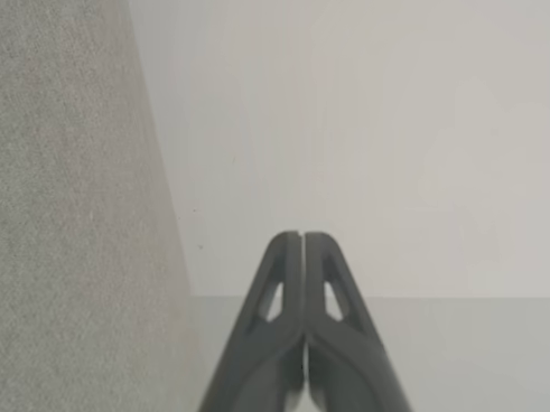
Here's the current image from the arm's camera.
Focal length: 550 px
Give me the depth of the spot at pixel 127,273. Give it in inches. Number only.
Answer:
14.9
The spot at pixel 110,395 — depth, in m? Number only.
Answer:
0.336
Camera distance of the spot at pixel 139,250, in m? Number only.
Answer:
0.409
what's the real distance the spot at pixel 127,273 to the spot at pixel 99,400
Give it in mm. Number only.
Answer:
88
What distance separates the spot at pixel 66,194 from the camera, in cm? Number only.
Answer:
29.1
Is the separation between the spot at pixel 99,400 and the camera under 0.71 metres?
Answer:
yes
